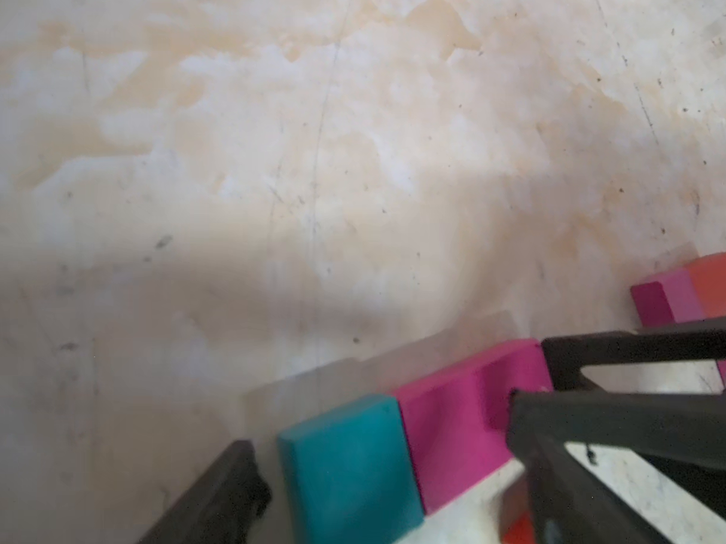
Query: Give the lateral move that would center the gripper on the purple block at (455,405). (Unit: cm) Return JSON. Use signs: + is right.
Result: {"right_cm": 2.0}
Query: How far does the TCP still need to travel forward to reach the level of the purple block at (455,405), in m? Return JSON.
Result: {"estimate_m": 0.021}
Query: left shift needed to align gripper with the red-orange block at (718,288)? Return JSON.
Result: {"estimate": false}
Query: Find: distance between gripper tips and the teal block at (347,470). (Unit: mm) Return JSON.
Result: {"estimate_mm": 10}
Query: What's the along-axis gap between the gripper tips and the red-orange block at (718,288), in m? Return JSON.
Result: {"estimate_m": 0.123}
